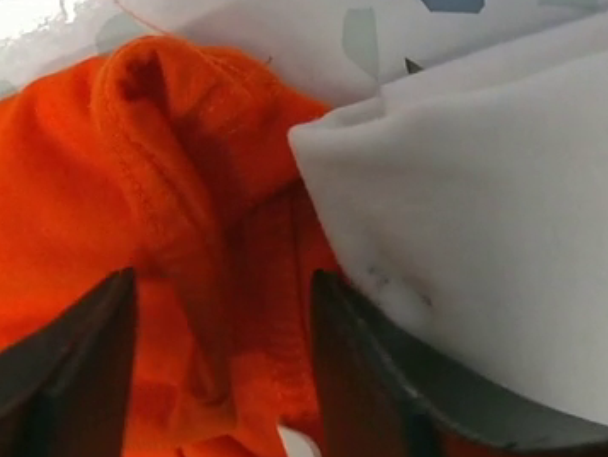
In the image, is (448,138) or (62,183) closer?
(448,138)

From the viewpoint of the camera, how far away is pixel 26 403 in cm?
7.4

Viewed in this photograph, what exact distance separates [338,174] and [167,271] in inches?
2.16

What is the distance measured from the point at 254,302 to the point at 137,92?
0.056 meters

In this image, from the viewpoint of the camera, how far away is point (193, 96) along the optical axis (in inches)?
5.17

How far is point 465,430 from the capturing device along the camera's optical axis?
2.56 inches

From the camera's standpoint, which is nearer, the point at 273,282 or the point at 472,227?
the point at 472,227

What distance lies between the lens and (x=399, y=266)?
0.111 meters

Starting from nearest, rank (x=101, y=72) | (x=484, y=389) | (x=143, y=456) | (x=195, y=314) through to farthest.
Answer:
(x=484, y=389)
(x=101, y=72)
(x=195, y=314)
(x=143, y=456)

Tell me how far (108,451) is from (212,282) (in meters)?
0.046

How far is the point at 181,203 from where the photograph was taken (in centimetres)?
13.8

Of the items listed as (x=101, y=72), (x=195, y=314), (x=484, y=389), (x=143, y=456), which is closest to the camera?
(x=484, y=389)

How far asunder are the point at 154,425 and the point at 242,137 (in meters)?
0.077

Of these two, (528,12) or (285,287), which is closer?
(528,12)

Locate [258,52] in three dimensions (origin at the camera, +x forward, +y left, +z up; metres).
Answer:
(0.141, 0.010, 0.037)

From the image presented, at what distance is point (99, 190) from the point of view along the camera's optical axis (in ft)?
0.488

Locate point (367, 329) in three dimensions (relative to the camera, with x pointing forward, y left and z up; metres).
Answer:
(0.108, -0.010, -0.016)

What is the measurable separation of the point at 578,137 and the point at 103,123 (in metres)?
0.086

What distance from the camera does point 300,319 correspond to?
0.158 metres

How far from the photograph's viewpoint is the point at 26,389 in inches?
3.11

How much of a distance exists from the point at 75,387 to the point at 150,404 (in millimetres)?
79

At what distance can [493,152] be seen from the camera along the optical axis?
98mm

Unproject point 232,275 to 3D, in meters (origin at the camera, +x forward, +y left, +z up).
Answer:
(0.155, 0.017, -0.011)
